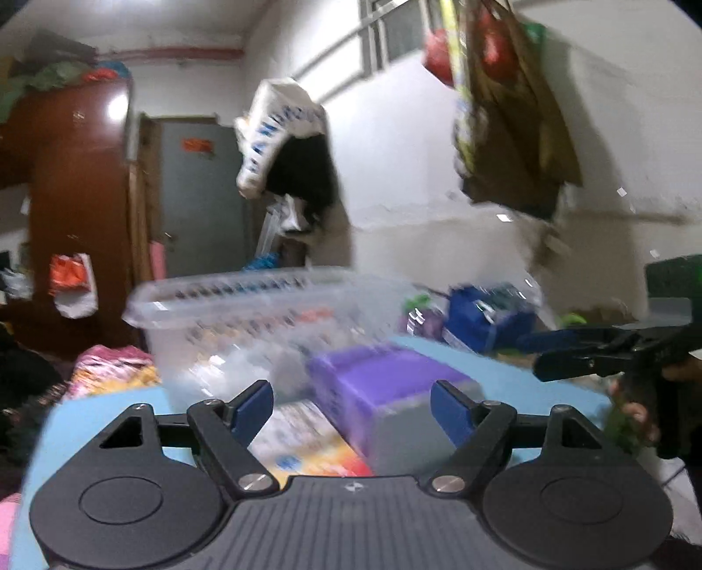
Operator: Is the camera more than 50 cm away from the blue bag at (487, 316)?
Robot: Yes
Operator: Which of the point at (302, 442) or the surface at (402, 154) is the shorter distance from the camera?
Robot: Of the point at (302, 442) and the surface at (402, 154), the camera is closer to the point at (302, 442).
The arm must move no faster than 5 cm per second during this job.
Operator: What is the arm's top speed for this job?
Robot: 5 cm per second
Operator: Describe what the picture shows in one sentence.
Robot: A black gripper with blue pads faces a light blue table holding a clear plastic tub, a purple and white box and other items, in a cluttered room with bags hanging on the wall.
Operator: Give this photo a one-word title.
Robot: Clutter
